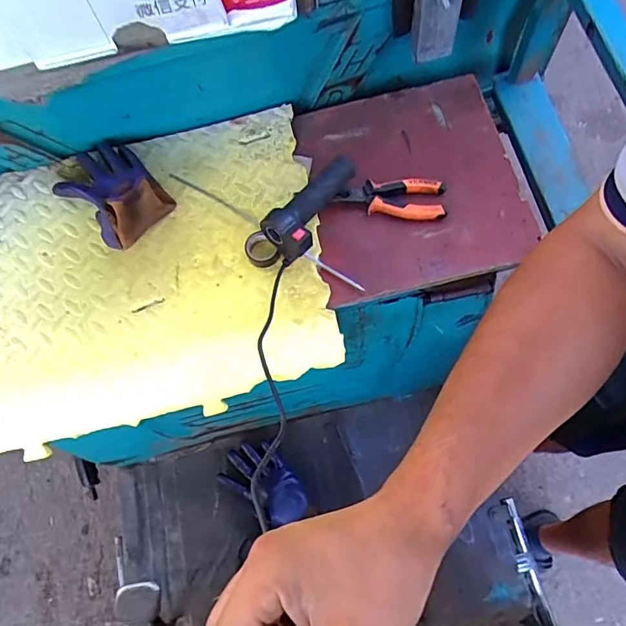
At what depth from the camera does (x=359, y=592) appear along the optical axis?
0.233 meters

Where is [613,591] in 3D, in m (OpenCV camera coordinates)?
(0.706, 0.655, 1.125)

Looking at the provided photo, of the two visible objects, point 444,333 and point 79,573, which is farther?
point 79,573

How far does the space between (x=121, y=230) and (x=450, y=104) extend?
491 millimetres

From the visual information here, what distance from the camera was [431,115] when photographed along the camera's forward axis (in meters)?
0.689

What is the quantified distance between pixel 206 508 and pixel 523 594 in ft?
1.933

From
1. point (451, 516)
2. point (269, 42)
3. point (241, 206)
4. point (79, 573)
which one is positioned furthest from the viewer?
point (79, 573)

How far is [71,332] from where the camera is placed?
24.13 inches

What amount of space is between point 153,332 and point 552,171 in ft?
1.881

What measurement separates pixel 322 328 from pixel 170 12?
38.5cm

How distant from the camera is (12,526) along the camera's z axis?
4.085ft

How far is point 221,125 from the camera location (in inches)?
27.49

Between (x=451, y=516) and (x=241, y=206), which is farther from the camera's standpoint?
(x=241, y=206)

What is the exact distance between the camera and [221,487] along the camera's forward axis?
92.8cm

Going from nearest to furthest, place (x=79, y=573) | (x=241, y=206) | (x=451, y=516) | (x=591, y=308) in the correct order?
(x=451, y=516), (x=591, y=308), (x=241, y=206), (x=79, y=573)

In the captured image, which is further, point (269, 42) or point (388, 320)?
point (388, 320)

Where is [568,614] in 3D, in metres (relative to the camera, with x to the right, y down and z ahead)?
(0.592, 0.697, 1.109)

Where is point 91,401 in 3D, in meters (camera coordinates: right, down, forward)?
(-0.279, 0.111, 0.602)

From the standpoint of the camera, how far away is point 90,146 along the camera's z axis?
0.694 m

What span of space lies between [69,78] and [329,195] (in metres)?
0.332

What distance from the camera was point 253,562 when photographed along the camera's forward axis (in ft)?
0.802

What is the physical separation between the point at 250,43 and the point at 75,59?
197mm

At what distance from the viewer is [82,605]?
3.833ft
